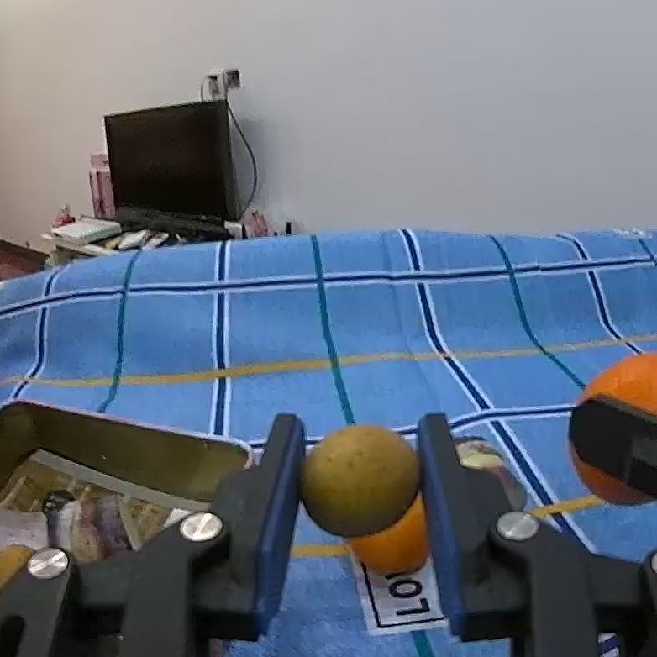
Operator: What's the small yellow-green fruit near (363, 479)'s width? Answer in mm. Number only.
Robot: 26
Operator: Please tell me the depth of the small yellow-green fruit near (363, 479) as seen from the camera. Answer in mm. Number only.
Robot: 100
